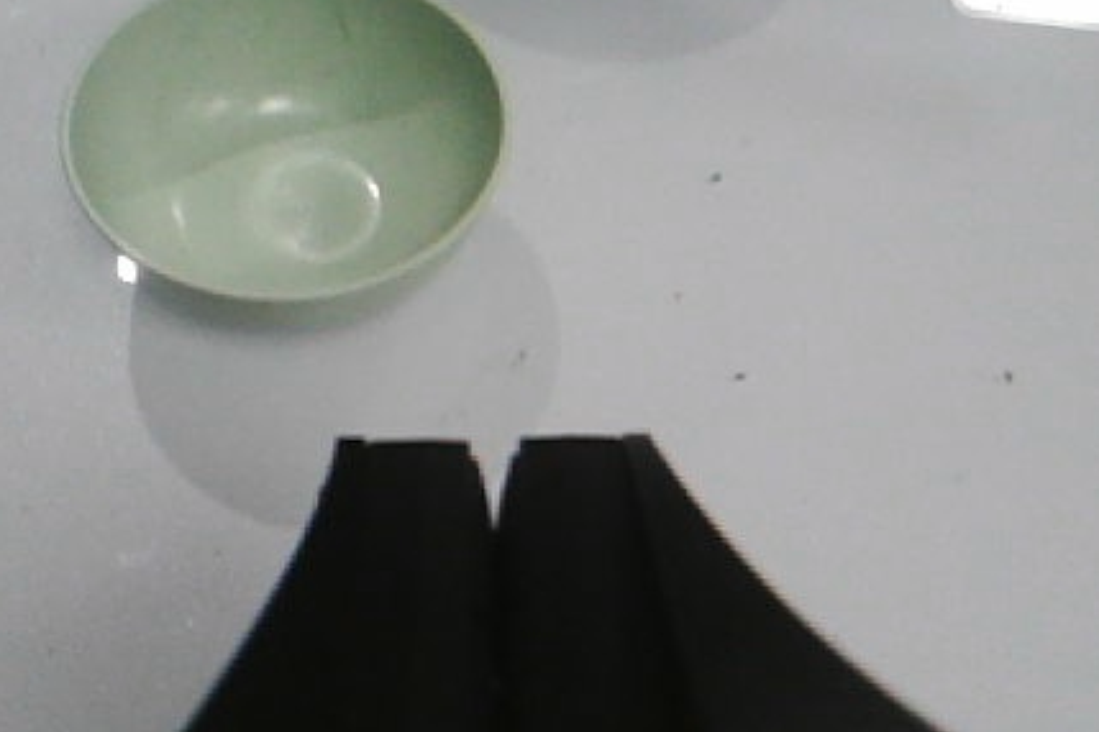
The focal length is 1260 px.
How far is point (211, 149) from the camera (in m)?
0.451
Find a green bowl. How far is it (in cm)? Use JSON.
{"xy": [283, 139], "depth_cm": 45.7}
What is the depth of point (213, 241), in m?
0.428
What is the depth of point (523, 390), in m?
0.402
